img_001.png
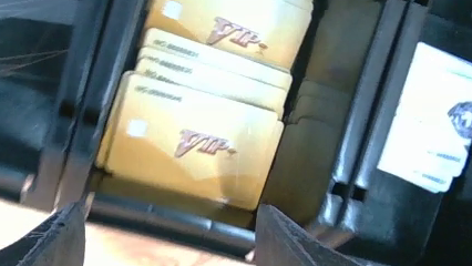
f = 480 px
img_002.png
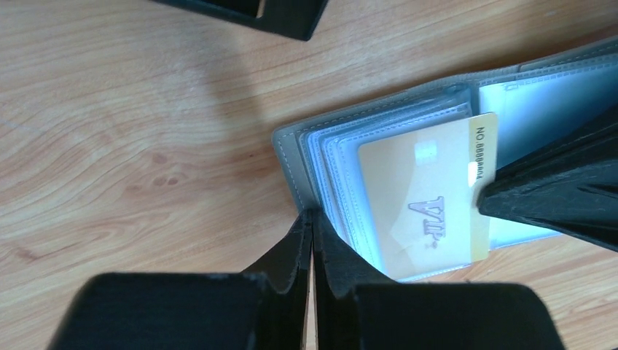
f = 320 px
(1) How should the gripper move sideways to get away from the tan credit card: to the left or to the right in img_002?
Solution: Left
